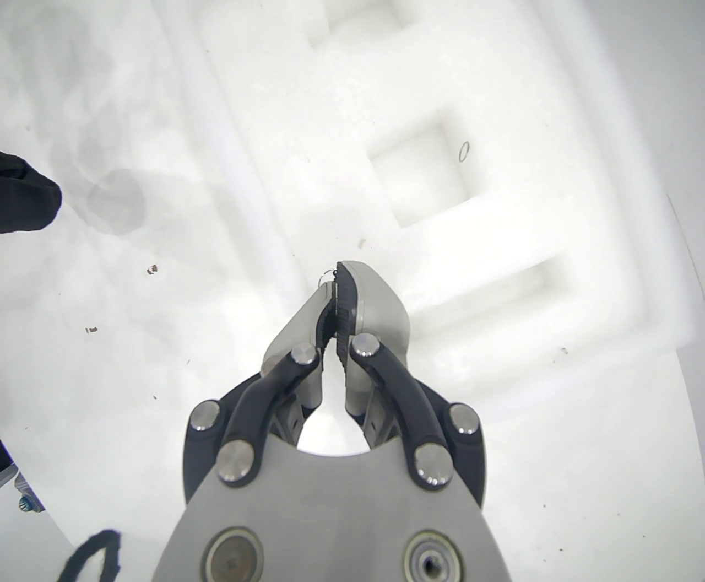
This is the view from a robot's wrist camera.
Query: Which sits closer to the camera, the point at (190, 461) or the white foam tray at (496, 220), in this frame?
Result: The point at (190, 461).
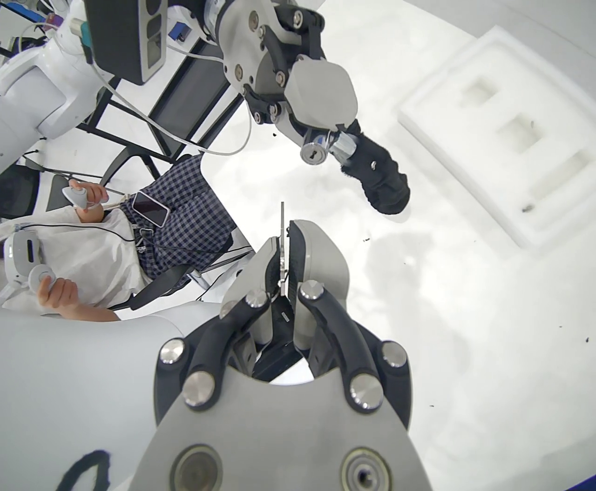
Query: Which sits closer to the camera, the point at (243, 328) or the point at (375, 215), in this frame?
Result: The point at (243, 328).
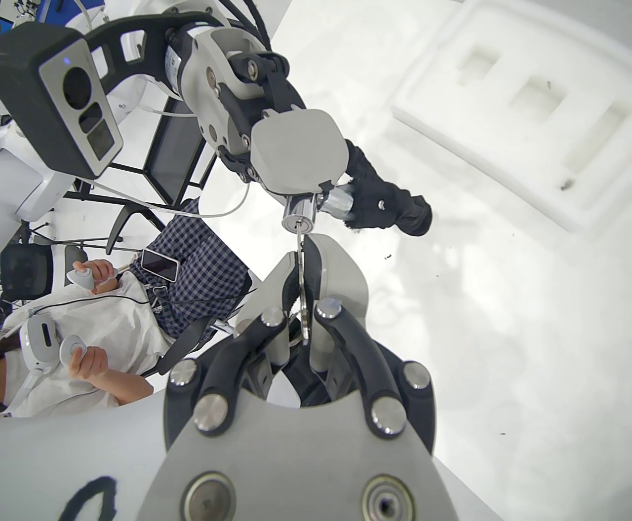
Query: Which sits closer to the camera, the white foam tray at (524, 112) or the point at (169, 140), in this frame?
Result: The white foam tray at (524, 112).
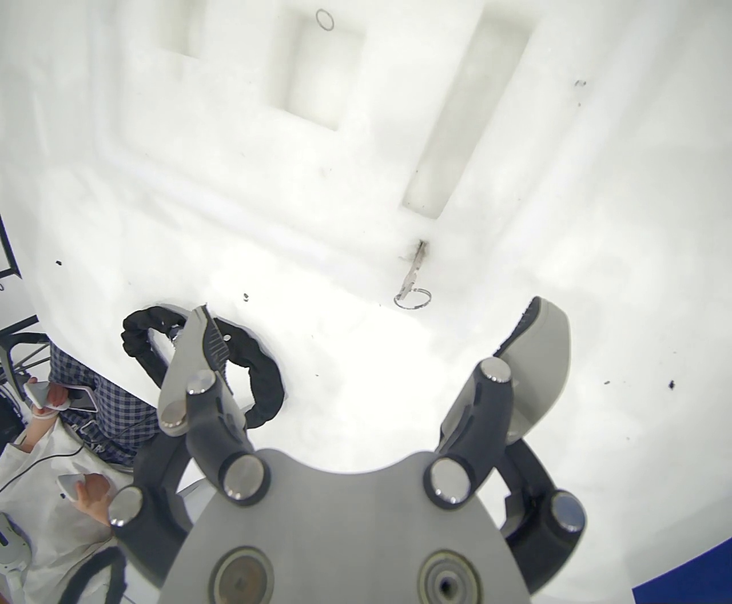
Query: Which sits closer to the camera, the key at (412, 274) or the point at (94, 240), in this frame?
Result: The key at (412, 274).
